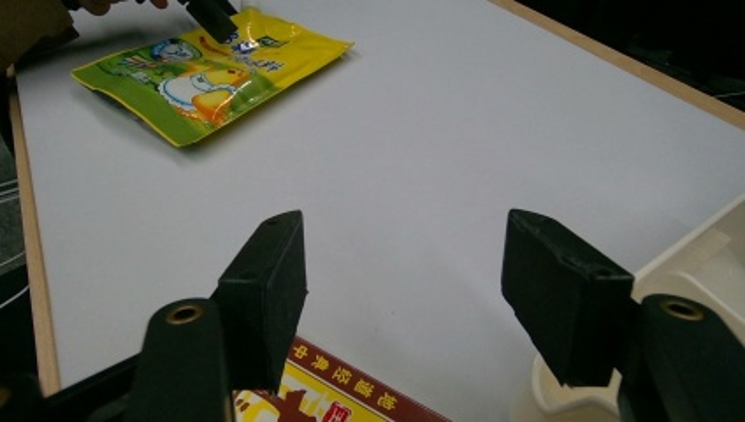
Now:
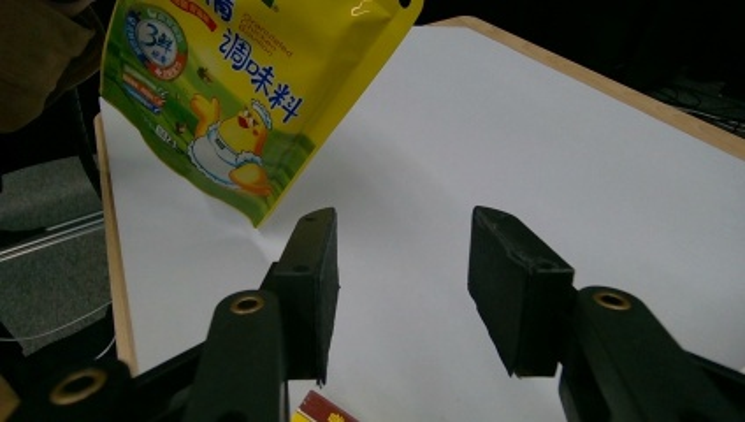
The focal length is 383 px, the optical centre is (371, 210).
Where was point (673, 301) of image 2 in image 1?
[605, 220]
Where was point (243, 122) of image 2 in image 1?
moved
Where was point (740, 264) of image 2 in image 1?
[666, 187]
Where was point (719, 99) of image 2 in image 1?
[666, 67]
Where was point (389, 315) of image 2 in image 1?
[326, 237]
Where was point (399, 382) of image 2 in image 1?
[334, 298]
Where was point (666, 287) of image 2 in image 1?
[599, 208]
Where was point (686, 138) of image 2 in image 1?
[627, 76]
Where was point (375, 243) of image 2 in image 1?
[315, 170]
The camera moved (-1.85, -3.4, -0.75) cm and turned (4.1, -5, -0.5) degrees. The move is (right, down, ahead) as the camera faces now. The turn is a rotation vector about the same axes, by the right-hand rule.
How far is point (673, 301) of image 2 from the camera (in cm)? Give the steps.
Same point in image 1: (605, 220)
Lens distortion: small
With the camera's turn undone = (605, 220) rotated by (-4.1, 5, 0.5) degrees = (655, 251)
Parallax in y = 251 - 301 = -50 px
Pixels from centre = 251 - 210 = 41 px
Depth = (focal length * move down - pixels from centre * move ahead) / parallax = (383 * (-3.4) - 41 * (-0.75)) / (-50) = (-1302.2 - (-30.75)) / (-50) = -1271.45 / (-50) = 25.4 cm
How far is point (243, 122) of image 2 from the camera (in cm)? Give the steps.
Same point in image 1: it moved, so can't triangulate
Estimated depth: about 22.4 cm
